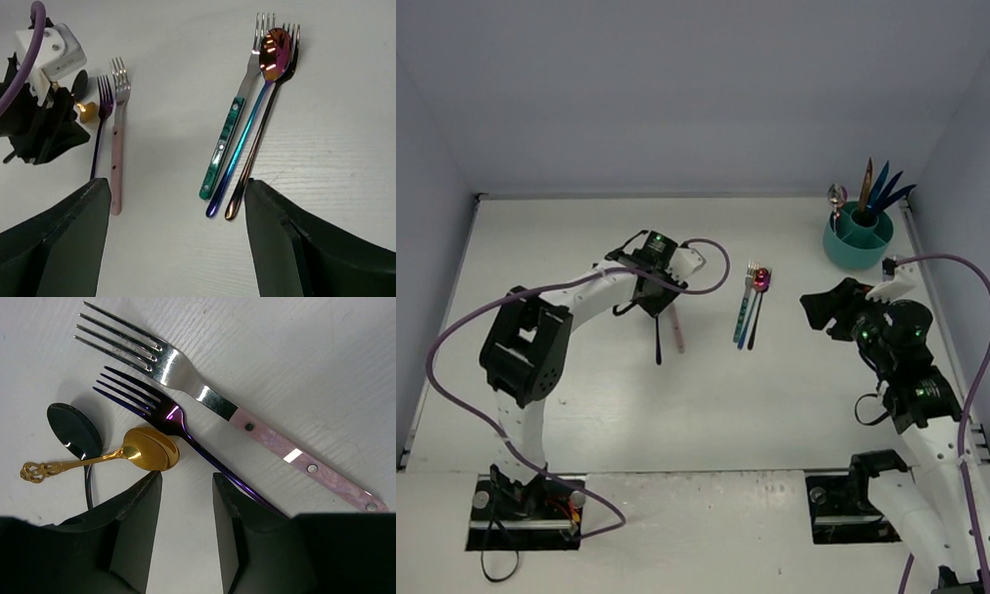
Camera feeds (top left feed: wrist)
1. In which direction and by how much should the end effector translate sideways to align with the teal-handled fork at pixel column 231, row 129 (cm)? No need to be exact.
right by 6 cm
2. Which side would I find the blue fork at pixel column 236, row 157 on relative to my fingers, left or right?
right
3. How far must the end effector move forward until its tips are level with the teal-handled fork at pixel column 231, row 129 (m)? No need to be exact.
~0.19 m
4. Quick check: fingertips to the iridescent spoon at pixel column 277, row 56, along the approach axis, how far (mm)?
~235 mm
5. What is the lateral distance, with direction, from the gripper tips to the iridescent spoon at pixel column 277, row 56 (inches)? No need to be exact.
right by 4 in
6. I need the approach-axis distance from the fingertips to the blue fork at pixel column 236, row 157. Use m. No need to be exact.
~0.16 m
